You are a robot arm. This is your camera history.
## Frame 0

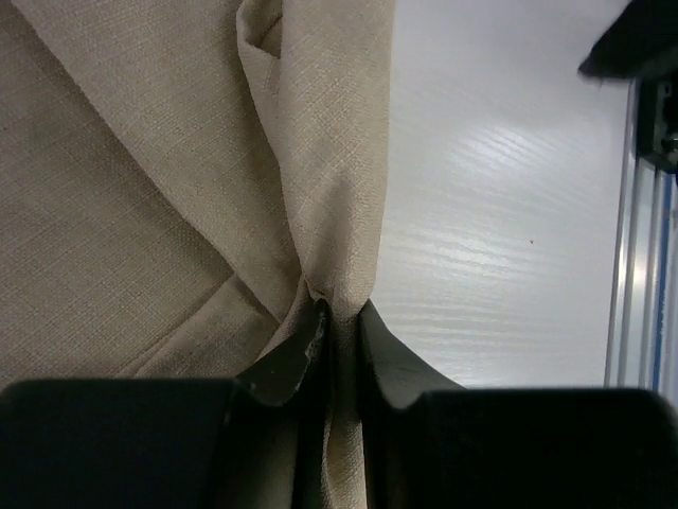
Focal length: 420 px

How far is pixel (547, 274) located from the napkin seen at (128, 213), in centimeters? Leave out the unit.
21.2
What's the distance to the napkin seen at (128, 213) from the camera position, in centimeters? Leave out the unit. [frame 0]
12.4
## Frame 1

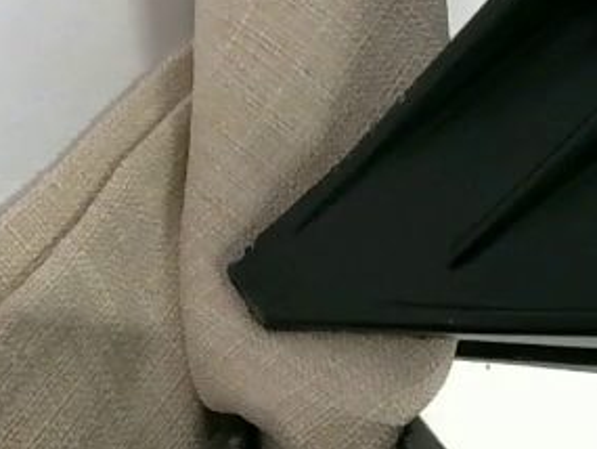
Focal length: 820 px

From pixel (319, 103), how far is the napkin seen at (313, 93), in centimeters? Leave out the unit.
0.2
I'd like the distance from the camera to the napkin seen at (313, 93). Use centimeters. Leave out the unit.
13.4
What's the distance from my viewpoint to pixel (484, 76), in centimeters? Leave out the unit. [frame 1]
12.5
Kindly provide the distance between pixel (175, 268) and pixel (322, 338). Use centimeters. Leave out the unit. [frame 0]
5.7
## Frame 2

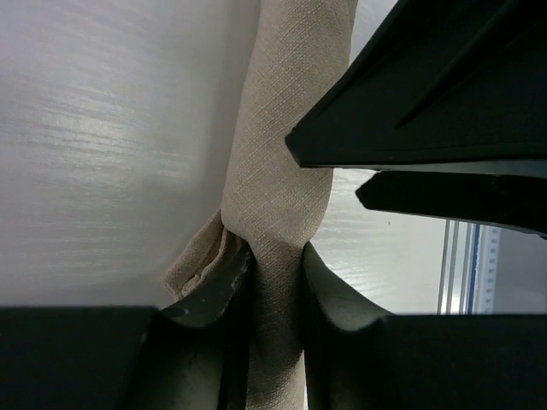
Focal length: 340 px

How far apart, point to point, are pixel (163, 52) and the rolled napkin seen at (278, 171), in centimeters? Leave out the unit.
6.1
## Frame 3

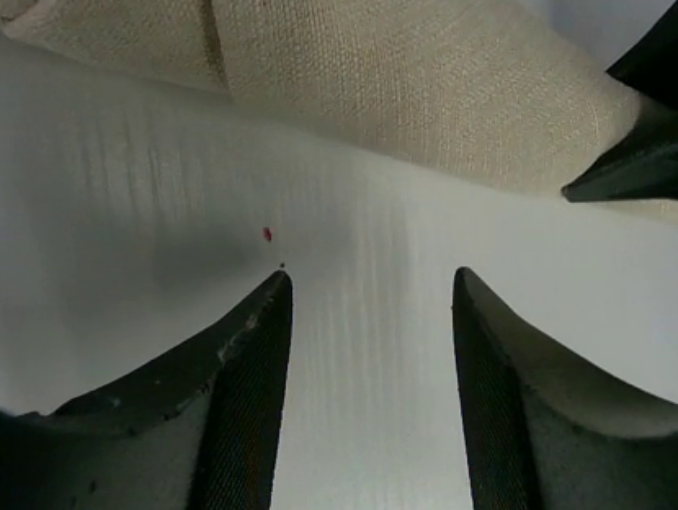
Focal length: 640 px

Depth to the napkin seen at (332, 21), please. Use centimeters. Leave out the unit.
12.0
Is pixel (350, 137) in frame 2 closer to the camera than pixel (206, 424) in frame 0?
no
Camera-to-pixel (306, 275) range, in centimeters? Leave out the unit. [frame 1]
12.6
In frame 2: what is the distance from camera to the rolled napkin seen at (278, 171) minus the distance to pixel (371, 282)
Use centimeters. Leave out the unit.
-9.7
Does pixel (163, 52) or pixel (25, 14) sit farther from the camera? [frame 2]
pixel (163, 52)
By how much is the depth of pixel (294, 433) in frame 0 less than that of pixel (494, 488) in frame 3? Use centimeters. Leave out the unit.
3.8
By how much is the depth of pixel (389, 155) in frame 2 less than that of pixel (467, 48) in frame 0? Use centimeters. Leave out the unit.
11.2
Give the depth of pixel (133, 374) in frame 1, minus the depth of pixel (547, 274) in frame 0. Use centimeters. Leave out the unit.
-10.3
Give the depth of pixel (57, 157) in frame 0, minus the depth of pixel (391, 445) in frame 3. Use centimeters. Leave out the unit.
-8.0
